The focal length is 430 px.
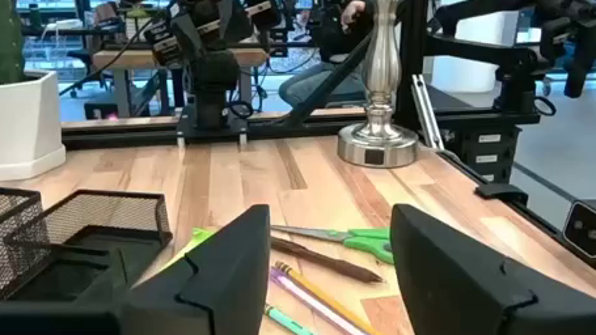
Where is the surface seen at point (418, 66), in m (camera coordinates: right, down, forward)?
(0.221, -0.186, 0.770)

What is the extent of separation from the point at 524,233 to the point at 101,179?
0.543 meters

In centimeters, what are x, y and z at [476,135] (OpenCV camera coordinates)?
(37.4, -6.8, 88.7)

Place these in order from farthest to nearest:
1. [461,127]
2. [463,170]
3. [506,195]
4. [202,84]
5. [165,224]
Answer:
[461,127] → [202,84] → [463,170] → [506,195] → [165,224]

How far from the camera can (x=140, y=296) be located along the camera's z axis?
0.063m

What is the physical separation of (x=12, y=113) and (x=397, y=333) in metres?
0.563

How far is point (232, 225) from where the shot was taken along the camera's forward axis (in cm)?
9.2

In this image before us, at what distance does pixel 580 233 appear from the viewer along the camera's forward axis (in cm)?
41.5

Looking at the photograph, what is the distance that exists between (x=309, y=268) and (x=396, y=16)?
1.326 feet

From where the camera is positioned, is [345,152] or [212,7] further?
[345,152]

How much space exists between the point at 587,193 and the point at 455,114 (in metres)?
1.975

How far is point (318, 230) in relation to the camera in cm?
45.8

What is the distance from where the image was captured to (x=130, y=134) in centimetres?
74.2

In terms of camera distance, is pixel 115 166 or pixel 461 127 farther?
pixel 461 127

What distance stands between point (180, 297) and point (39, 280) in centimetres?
38.3

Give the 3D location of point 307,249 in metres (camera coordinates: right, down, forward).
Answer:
(0.009, 0.081, 0.425)

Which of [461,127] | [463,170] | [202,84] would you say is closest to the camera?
[463,170]

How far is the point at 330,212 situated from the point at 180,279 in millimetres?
441

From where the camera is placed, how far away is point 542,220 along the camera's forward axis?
18.57 inches

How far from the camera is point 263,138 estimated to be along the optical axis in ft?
2.518

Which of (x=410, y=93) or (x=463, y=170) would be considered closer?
(x=463, y=170)

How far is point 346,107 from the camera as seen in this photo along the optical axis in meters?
0.909

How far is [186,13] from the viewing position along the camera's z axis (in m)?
0.561
